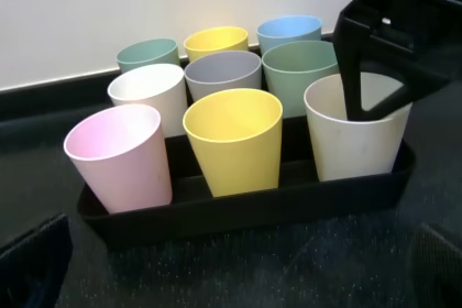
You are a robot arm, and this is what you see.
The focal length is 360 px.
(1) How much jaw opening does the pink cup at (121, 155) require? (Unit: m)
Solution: 0.069 m
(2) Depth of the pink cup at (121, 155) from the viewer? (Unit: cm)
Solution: 25.5 cm
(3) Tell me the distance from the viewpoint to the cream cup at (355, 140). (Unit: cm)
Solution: 25.2 cm
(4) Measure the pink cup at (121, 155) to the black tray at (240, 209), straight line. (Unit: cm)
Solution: 9.8 cm
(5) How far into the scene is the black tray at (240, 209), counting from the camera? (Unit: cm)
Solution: 27.6 cm
